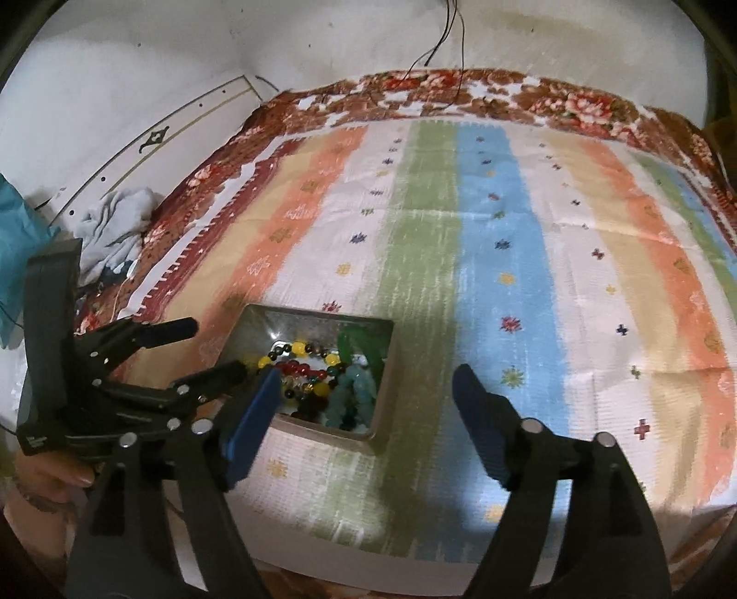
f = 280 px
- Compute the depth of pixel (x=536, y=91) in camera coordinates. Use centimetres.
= 62.1
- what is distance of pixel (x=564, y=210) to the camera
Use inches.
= 13.5
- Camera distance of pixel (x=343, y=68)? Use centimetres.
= 89.7
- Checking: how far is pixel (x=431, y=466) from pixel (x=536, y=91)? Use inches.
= 41.6
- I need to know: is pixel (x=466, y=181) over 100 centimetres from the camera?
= No
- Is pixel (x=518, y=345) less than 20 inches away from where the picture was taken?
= Yes
